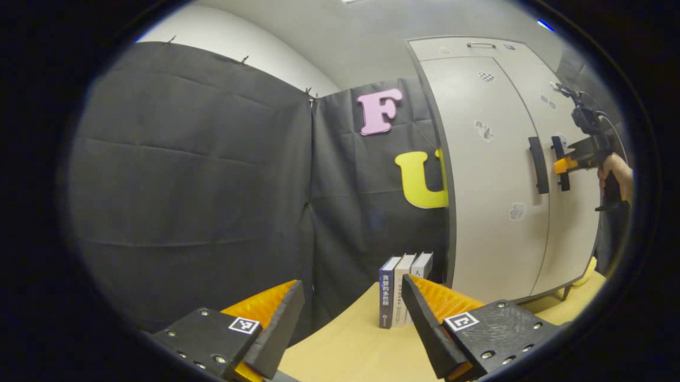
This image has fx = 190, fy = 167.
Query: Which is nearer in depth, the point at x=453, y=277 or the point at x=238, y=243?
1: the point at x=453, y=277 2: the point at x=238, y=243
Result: 1
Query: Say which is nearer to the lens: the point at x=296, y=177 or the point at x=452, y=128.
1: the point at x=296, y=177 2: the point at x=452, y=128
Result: 2
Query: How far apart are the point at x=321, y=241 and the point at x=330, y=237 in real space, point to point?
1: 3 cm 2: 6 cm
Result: 2
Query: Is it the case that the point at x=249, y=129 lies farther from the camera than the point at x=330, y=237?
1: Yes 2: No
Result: 2
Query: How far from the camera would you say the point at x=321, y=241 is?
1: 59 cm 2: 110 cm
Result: 2
